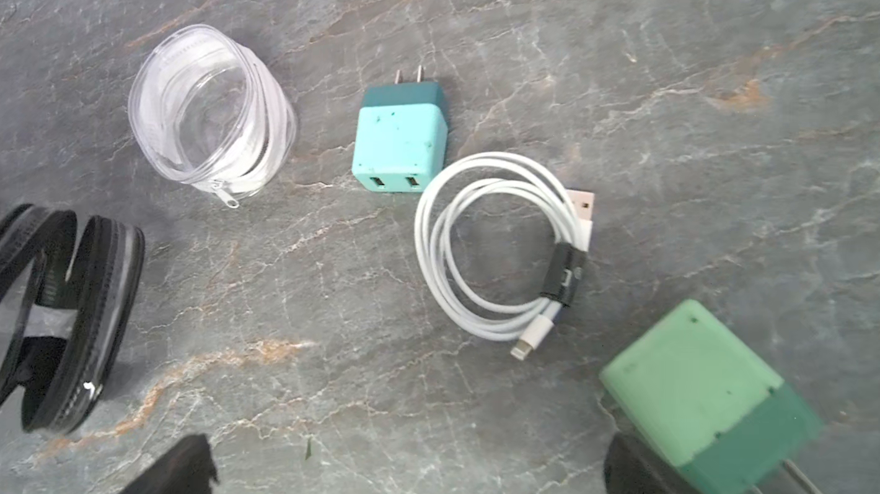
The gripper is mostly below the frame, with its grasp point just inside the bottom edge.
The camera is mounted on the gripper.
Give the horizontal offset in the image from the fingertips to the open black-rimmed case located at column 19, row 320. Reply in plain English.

Best guess: 6 inches left.

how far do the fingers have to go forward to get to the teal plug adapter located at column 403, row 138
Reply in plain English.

About 5 inches along the axis.

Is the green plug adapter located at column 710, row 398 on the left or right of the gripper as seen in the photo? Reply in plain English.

Right, that's it.

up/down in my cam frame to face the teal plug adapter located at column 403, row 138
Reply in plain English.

In the picture, up.

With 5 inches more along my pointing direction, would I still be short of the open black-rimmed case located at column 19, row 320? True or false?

false

